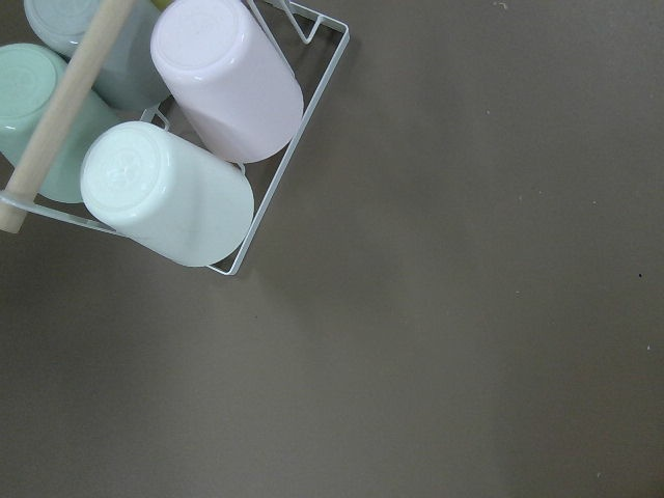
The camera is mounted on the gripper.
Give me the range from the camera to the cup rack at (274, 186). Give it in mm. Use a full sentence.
The estimated depth of the cup rack at (274, 186) from the camera is 400 mm.
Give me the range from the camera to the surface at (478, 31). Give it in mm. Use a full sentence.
The estimated depth of the surface at (478, 31) from the camera is 395 mm.
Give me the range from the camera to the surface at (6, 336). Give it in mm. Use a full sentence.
The estimated depth of the surface at (6, 336) from the camera is 413 mm.
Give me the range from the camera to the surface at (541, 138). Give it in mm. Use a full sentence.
The estimated depth of the surface at (541, 138) from the camera is 382 mm.
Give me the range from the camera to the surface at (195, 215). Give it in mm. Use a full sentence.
The estimated depth of the surface at (195, 215) from the camera is 270 mm.
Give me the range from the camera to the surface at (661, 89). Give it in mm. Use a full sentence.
The estimated depth of the surface at (661, 89) from the camera is 376 mm.
